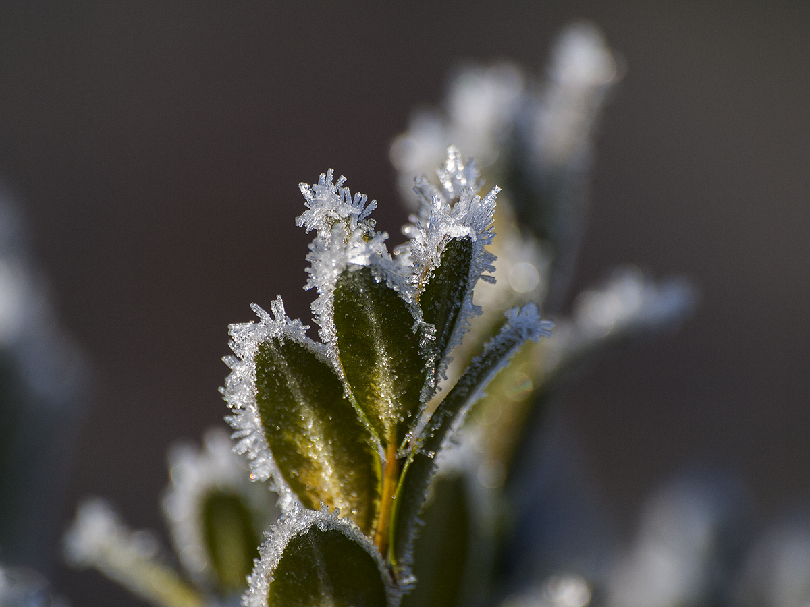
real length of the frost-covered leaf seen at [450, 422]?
I'd guess 0.020m.
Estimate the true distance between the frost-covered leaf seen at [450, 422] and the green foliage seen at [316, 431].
It comes to 0.009m.
